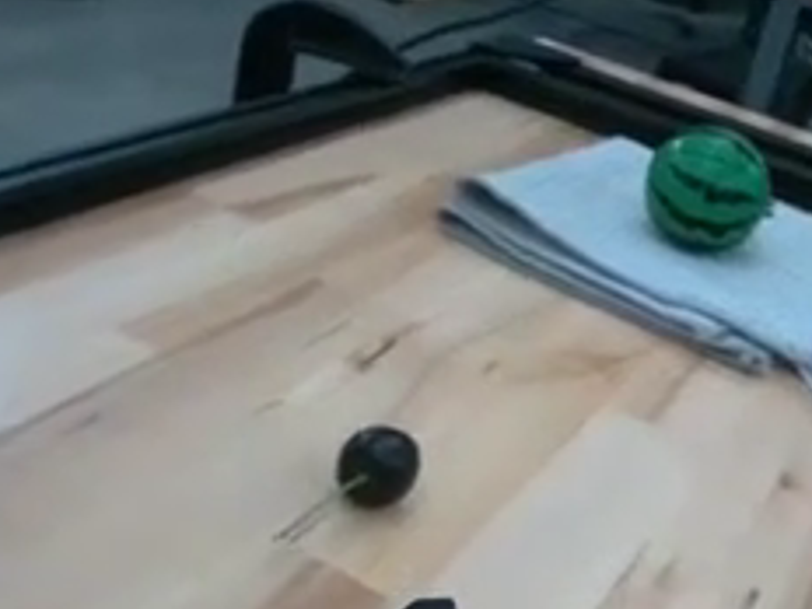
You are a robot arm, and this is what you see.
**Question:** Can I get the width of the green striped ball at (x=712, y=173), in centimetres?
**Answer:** 5.8 cm

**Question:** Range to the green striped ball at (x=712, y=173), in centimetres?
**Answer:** 53.9 cm

